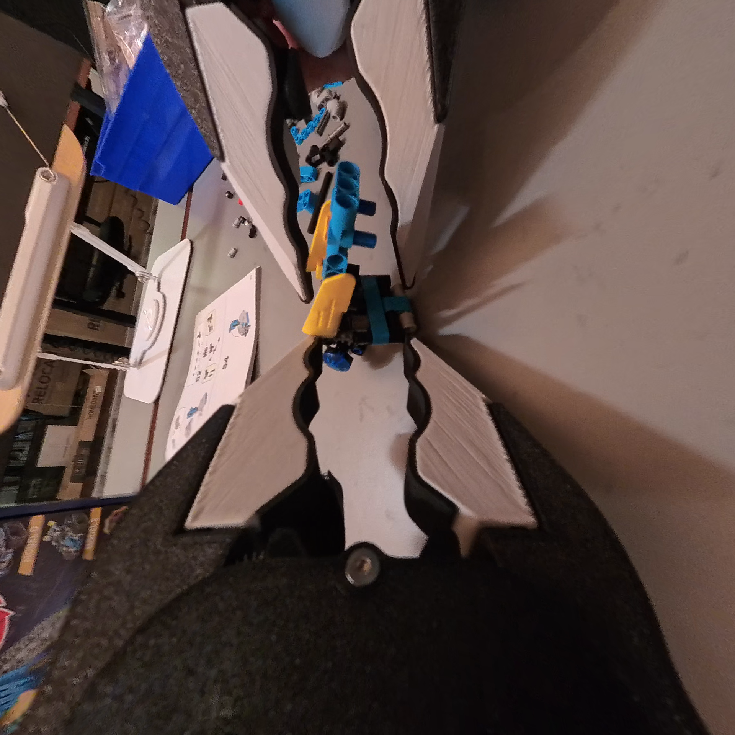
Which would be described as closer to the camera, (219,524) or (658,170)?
(219,524)

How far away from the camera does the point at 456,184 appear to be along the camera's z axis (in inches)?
6.27

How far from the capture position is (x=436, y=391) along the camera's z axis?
99 mm

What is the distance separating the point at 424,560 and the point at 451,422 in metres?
0.04

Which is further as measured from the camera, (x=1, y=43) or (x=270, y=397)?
(x=1, y=43)

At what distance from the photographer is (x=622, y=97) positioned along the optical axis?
0.385ft

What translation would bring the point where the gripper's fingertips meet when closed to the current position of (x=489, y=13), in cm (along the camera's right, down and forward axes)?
(6.5, -17.5, 1.2)

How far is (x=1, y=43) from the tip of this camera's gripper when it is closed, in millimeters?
475

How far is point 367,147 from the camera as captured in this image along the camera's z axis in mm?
211

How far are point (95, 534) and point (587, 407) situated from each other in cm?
43.9

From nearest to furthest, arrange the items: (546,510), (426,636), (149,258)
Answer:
(426,636)
(546,510)
(149,258)

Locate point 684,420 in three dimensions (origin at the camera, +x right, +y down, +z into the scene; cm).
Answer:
(9.5, 1.6, 9.2)

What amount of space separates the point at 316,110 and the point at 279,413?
0.29m

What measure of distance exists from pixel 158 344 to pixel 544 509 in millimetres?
479

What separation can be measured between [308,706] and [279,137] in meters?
0.16

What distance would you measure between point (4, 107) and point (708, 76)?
1.678ft

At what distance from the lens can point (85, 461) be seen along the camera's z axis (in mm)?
3078

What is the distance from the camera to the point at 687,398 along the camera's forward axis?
0.09 m

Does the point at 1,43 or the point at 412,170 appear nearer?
the point at 412,170

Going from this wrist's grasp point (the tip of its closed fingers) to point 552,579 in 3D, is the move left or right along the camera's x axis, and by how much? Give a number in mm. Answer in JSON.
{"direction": "right", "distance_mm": 32}

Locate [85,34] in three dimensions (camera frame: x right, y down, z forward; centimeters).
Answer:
(-85.8, -101.6, 94.0)

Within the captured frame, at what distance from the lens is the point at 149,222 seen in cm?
320.4

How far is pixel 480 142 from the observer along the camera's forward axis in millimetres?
155

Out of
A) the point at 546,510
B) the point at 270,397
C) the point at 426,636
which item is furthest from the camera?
the point at 270,397

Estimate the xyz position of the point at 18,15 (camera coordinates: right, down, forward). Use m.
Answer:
(-0.968, -0.977, 0.855)

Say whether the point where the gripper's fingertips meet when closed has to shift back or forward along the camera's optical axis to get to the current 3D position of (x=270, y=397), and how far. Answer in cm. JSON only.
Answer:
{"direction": "back", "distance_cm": 5.7}

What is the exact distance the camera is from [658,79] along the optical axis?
111 millimetres
